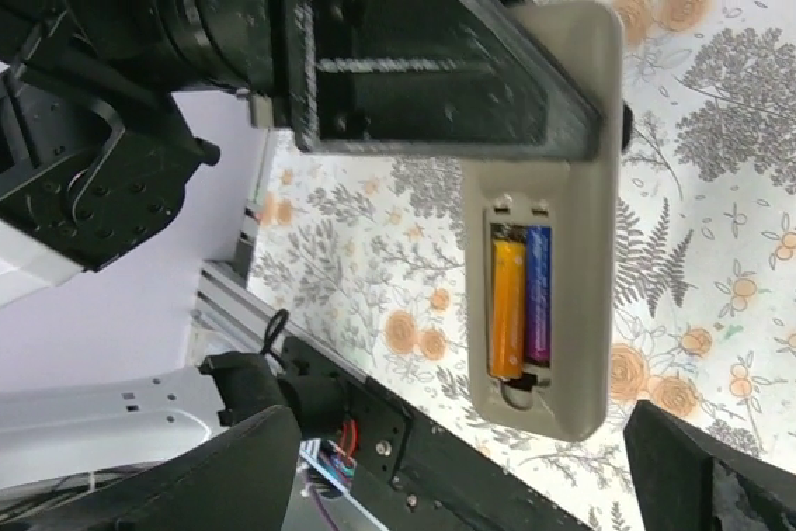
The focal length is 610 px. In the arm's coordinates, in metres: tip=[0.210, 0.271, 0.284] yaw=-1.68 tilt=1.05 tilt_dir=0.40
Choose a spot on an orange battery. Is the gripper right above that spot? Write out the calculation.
Orange battery: at (506, 330)
Going straight down, the gripper lands at: (579, 398)
Error right in the image ≈ -0.017 m
Error up in the image ≈ 0.022 m
Image right, in the arm's axes = (cos(yaw), sin(yaw)) = (cos(-1.68), sin(-1.68)) = (-0.109, -0.994)
Image up, in the arm's axes = (-sin(yaw), cos(yaw)) = (0.994, -0.109)
Move = error right · image right + error up · image up = -0.017 · (-0.109, -0.994) + 0.022 · (0.994, -0.109) = (0.024, 0.014) m
New position = tip + move = (0.210, 0.271) + (0.024, 0.014) = (0.234, 0.285) m
Length of the move = √(0.024² + 0.014²) = 0.028 m
Lined up (within 0.02 m)? 0.028 ≥ 0.02, so no
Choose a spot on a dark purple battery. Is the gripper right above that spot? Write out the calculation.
Dark purple battery: at (535, 232)
Going straight down, the gripper lands at: (579, 398)
Error right in the image ≈ -0.004 m
Error up in the image ≈ 0.051 m
Image right, in the arm's axes = (cos(yaw), sin(yaw)) = (cos(-1.68), sin(-1.68)) = (-0.109, -0.994)
Image up, in the arm's axes = (-sin(yaw), cos(yaw)) = (0.994, -0.109)
Move = error right · image right + error up · image up = -0.004 · (-0.109, -0.994) + 0.051 · (0.994, -0.109) = (0.051, -0.002) m
New position = tip + move = (0.210, 0.271) + (0.051, -0.002) = (0.261, 0.269) m
Length of the move = √(0.051² + (-0.002)²) = 0.051 m
Lined up (within 0.02 m)? 0.051 ≥ 0.02, so no
